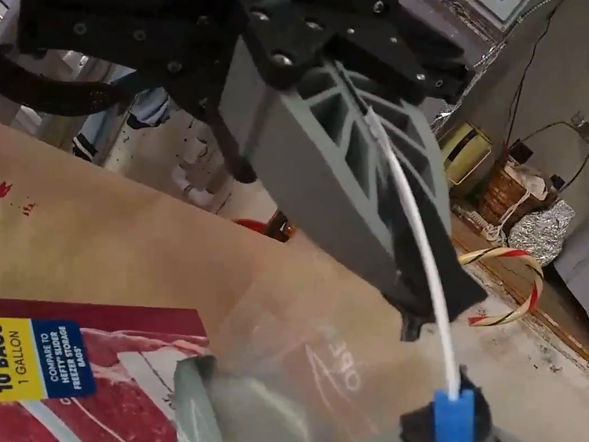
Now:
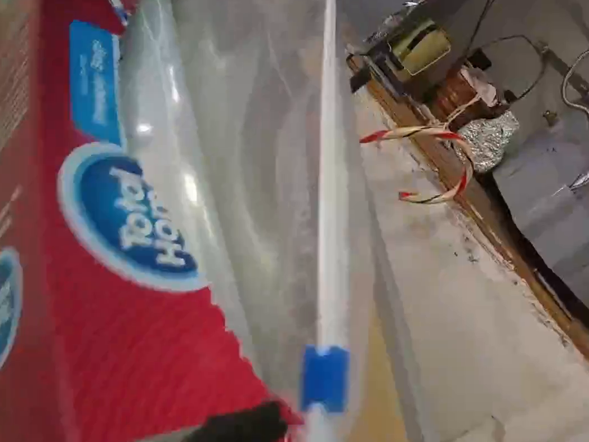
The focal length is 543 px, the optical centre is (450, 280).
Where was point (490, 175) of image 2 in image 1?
[552, 268]
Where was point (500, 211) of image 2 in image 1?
[573, 311]
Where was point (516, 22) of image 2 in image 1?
[553, 108]
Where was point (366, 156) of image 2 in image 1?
hidden
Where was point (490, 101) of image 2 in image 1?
[540, 194]
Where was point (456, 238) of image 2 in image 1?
[534, 350]
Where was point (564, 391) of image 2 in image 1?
out of view
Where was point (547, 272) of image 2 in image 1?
out of view
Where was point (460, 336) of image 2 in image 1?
out of view
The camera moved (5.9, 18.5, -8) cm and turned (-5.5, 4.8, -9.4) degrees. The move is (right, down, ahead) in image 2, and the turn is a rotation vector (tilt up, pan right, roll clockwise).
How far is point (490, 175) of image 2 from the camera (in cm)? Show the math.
Match in image 1: (552, 268)
Lens distortion: small
Corrected for the turn = (552, 268) rotated by (5.5, -4.8, 9.4) degrees = (511, 229)
Shift in y = 229 - 175 = 54 px
Pixels from centre = 229 - 280 = -51 px
Depth = (focal length × move down - pixels from centre × move ahead) / shift = (543 × 18.5 - (-51) × (-8)) / 54 = (10045.5 - 408) / 54 = 9637.5 / 54 = 178.5 cm
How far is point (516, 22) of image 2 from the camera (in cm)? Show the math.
Match in image 1: (553, 108)
Lens distortion: too large to triangulate
Depth ≈ 186.7 cm
